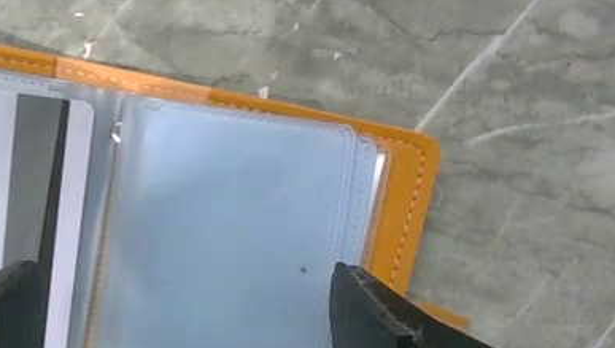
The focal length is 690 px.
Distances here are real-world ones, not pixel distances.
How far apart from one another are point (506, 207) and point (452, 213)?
1.4 centimetres

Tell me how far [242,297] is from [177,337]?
0.79 inches

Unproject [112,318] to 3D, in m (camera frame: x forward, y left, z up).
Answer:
(0.176, 0.052, -0.038)

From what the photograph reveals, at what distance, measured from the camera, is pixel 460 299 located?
19.3cm

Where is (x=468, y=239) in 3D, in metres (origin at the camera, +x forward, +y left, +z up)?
(0.191, -0.042, -0.018)

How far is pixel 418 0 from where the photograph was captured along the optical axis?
18.1cm

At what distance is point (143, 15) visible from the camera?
0.575 ft

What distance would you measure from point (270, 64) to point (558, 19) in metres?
0.073

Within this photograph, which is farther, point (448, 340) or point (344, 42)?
point (344, 42)

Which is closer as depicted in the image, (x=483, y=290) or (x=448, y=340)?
(x=448, y=340)

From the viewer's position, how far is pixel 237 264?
0.578 ft

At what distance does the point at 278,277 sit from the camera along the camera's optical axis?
17.6 cm

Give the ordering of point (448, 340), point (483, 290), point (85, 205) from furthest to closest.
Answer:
1. point (483, 290)
2. point (85, 205)
3. point (448, 340)

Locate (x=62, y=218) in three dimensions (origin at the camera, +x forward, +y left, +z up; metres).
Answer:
(0.170, 0.063, -0.011)

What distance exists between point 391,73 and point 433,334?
9.3cm

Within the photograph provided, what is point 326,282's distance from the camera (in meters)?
0.177

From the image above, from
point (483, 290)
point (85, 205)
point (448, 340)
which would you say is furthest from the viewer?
point (483, 290)

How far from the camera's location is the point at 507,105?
0.186 m

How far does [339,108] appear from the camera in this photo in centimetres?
18.3

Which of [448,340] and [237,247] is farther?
[237,247]

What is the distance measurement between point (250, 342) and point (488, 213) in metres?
0.071

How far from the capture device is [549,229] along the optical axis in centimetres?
19.2

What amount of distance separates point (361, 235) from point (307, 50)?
5.0 centimetres
